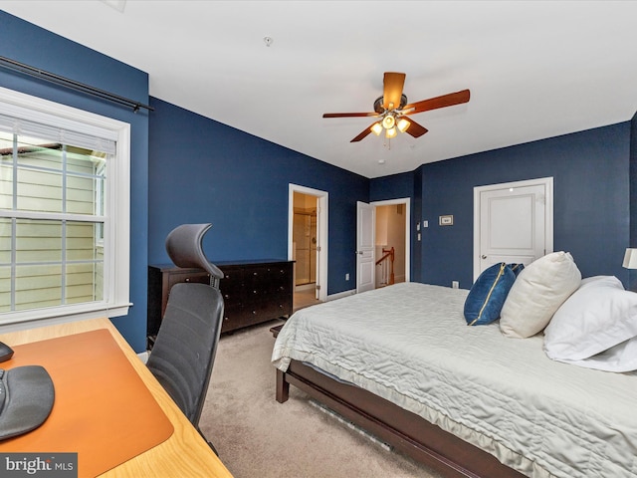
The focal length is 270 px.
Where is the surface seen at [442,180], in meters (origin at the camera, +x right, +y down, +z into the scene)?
(2.23, -1.05, 4.88)

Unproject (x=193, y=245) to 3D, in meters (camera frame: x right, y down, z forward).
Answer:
(-0.44, 0.02, 0.95)

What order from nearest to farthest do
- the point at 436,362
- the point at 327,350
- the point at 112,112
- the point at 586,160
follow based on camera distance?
the point at 436,362 → the point at 327,350 → the point at 112,112 → the point at 586,160

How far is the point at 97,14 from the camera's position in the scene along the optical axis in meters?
1.83

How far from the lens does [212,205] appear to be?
11.3 ft

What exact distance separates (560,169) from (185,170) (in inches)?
195

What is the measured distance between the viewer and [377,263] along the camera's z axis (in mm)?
7215

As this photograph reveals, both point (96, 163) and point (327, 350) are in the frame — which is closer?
point (327, 350)

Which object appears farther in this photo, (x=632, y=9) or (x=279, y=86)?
(x=279, y=86)

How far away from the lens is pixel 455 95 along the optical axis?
2.07m

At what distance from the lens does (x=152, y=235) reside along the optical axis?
2.94 m

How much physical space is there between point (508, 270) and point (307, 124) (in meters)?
2.78

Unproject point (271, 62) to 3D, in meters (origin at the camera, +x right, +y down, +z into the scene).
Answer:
(-0.40, -1.49, 2.28)

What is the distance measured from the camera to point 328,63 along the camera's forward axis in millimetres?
2275

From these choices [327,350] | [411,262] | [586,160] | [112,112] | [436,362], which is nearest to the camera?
[436,362]

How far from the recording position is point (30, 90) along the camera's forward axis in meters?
1.92

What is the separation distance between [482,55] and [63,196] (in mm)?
3525

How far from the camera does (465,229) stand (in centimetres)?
461

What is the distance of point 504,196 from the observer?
4234 millimetres

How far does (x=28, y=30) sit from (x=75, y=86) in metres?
0.39

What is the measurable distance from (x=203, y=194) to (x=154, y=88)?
1.18 meters

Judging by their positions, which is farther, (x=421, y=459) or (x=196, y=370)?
(x=421, y=459)

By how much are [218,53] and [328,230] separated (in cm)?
345
